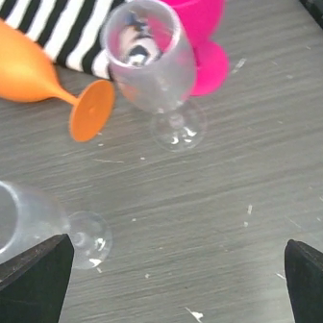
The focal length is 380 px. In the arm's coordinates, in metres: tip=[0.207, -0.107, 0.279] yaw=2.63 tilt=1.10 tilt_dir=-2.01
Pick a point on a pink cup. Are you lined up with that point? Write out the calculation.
Pink cup: pixel (179, 10)
Where the gripper would land, going straight down: (215, 272)
Offset right in the picture ≈ -0.016 m
Offset up in the picture ≈ 0.193 m
Picture right, in the arm's axes = (cos(yaw), sin(yaw)) = (cos(2.63), sin(2.63)) = (-0.872, 0.490)
Picture up, in the arm's axes = (-sin(yaw), cos(yaw)) = (-0.490, -0.872)
Move = offset right × picture right + offset up × picture up = -0.016 × (-0.872, 0.490) + 0.193 × (-0.490, -0.872) = (-0.081, -0.176) m
Target = tip + move = (0.207, -0.107) + (-0.081, -0.176) = (0.126, -0.283) m
Distance to move = √((-0.081)² + (-0.176)²) = 0.194 m
Lined up (within 0.02 m)? 0.194 ≥ 0.02, so no
